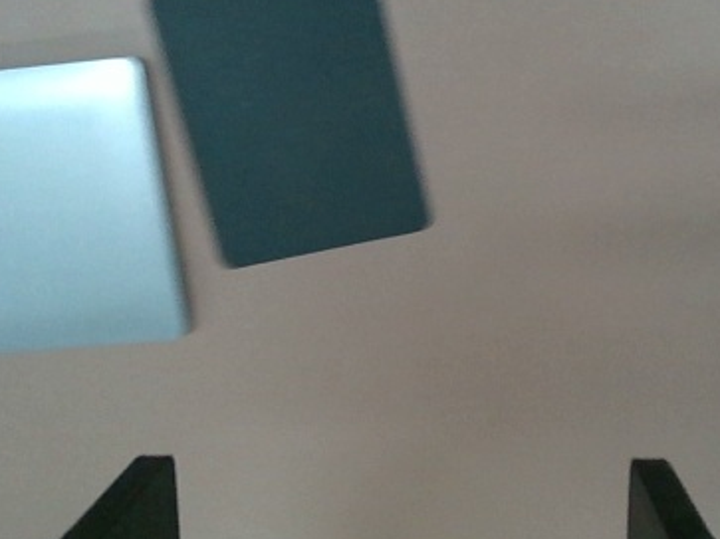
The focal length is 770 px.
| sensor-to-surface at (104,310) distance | 0.611 metres |
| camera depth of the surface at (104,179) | 0.578 metres |
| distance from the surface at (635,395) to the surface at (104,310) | 0.413 metres |
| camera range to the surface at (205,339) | 0.617 metres |
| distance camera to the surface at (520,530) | 0.634 metres |
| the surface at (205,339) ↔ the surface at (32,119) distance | 0.203 metres |
